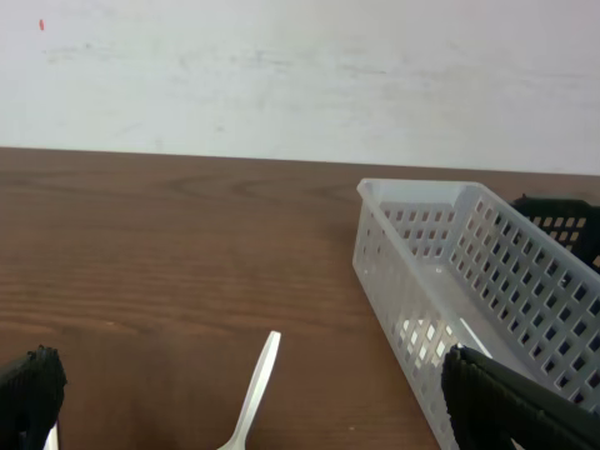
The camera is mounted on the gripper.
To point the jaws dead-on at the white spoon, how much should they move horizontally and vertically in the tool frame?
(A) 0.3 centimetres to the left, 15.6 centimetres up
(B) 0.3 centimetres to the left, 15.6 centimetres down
B
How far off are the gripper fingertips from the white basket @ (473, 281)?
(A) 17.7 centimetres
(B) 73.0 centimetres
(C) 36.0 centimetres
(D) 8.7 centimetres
C
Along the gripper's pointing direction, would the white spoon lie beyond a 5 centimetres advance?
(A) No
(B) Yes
B
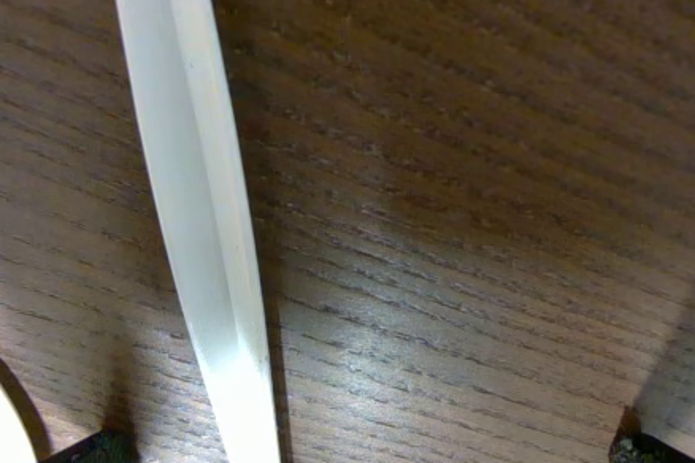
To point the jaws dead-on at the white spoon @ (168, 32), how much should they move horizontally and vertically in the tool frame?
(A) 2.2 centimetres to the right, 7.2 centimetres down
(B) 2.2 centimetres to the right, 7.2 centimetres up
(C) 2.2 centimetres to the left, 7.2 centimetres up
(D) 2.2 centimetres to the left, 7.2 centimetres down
C
